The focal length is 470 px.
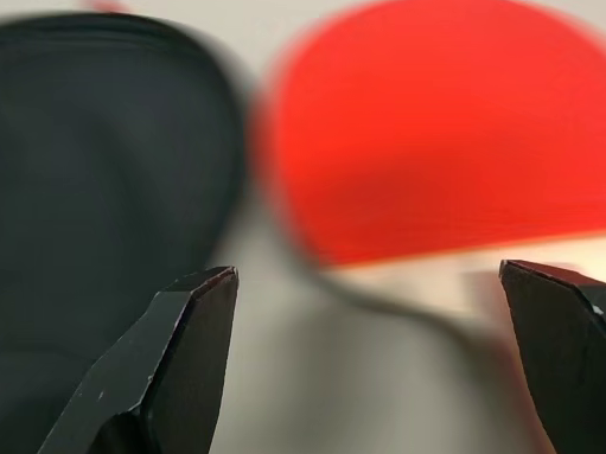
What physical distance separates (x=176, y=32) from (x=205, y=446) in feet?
0.706

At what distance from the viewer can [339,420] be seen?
0.153 metres

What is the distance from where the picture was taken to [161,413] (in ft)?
0.206

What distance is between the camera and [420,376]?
16.0cm

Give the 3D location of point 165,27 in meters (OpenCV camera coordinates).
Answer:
(-0.070, -0.102, 0.240)

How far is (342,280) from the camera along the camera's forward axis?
0.178m

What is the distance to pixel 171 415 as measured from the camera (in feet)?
0.214

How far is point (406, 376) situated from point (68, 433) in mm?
124

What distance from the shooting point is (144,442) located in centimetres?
6.0

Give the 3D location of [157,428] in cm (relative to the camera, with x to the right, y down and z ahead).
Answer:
(-1.9, 2.6, 6.1)

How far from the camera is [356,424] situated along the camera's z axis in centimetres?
15.3

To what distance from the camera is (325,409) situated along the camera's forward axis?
15.5 cm

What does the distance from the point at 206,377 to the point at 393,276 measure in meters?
0.097

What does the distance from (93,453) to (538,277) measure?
7.9 cm

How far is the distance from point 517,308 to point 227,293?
61 mm

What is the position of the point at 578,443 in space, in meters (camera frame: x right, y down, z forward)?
(0.044, 0.035, 0.074)

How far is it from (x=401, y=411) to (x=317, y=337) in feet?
0.124

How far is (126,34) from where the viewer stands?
0.795 ft
